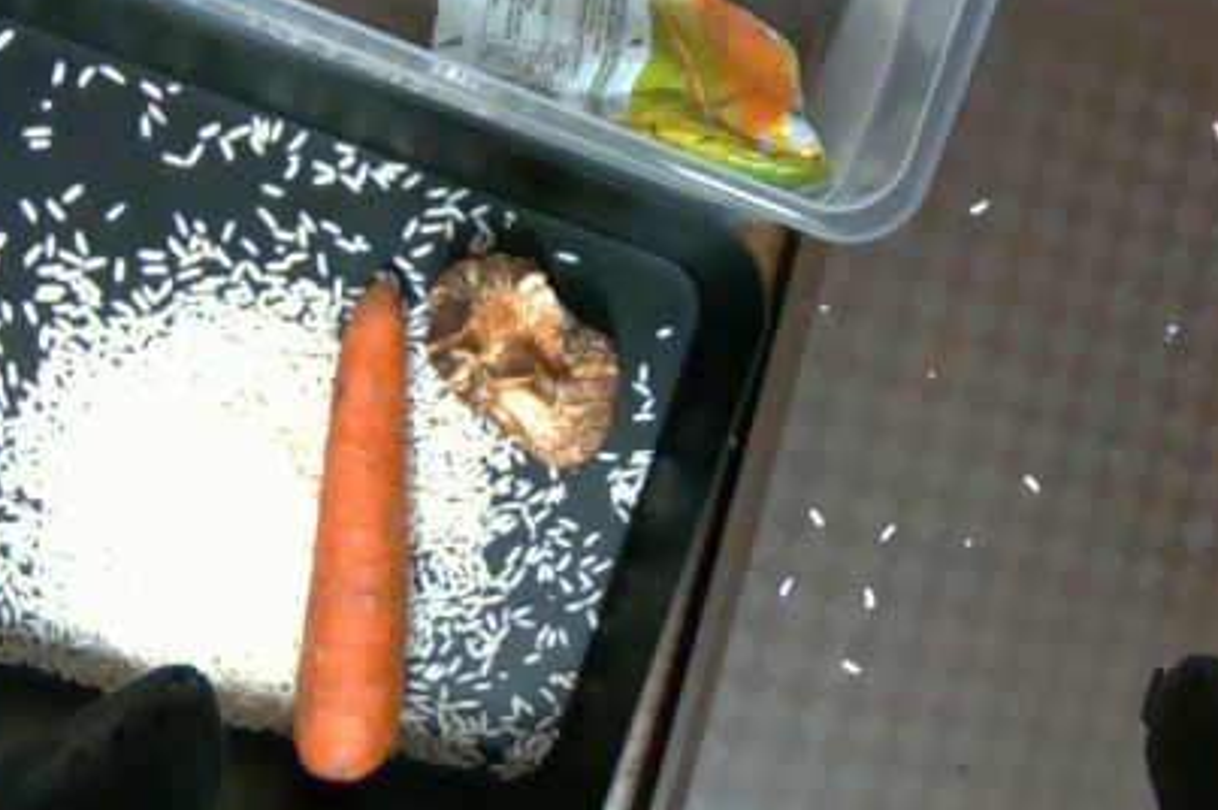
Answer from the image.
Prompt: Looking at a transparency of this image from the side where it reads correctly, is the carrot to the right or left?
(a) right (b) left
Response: b

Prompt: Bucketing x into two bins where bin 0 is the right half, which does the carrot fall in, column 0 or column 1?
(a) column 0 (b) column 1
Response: b

